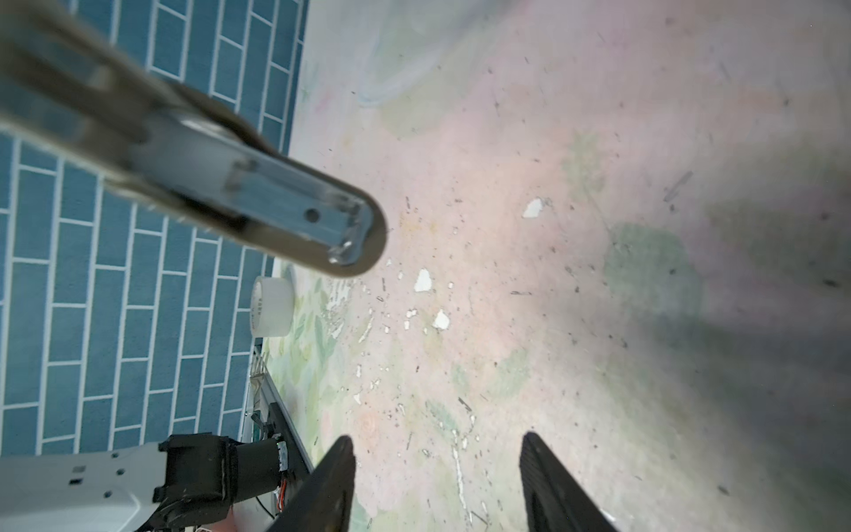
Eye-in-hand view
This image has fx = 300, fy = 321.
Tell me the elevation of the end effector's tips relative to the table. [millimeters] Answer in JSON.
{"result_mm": 82}
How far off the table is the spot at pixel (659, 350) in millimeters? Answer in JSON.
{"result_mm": 0}
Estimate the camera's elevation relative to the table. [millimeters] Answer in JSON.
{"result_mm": 147}
